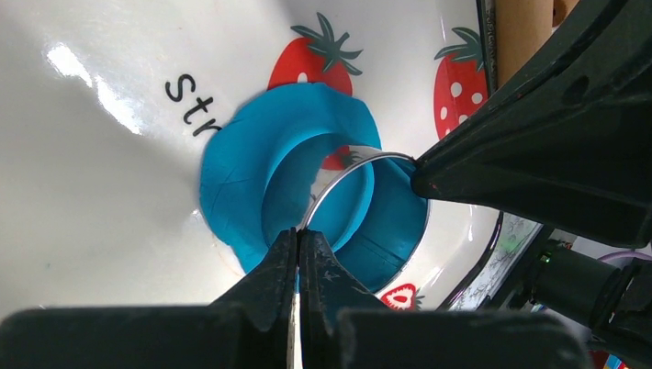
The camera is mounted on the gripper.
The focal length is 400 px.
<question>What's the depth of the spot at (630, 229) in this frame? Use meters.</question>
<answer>It's 0.130 meters away.</answer>
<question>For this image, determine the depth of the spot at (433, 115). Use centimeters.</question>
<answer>Estimated at 23.7 centimeters.</answer>
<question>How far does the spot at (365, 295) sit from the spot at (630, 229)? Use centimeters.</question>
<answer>Best guess: 10.1 centimeters.</answer>
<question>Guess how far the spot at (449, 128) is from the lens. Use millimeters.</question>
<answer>250 millimeters from the camera.</answer>
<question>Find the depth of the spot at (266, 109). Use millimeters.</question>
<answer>It's roughly 162 millimeters from the lens.</answer>
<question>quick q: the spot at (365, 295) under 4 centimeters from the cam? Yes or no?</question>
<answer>no</answer>
